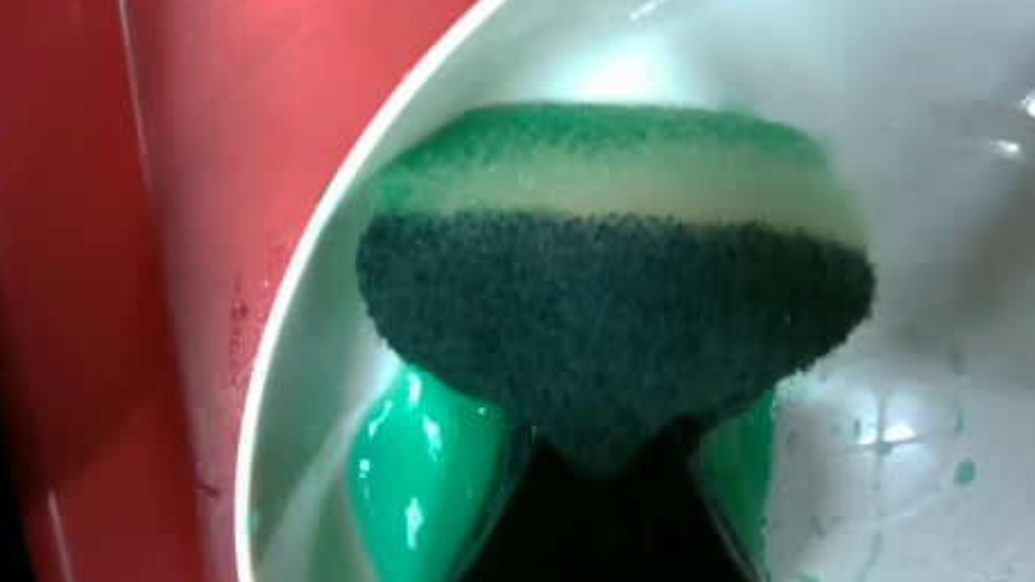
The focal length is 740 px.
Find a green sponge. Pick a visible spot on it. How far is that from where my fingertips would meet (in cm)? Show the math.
Where the fingertips would meet: at (603, 461), depth ≈ 9.5 cm
Green sponge: at (617, 268), depth ≈ 8.4 cm
Ahead = object depth − fingertip depth = 8.4 − 9.5 = -1.1 cm
Right of the fingertips ≈ 0.2 cm
Down from the fingertips ≈ -2.6 cm
Straight-line distance = √(ahead² + right² + down²) = √((-1.1)² + 0.2² + (-2.6)²) = 2.8 cm
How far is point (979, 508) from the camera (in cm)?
12.4
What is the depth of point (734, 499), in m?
0.112
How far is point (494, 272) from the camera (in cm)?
8.3
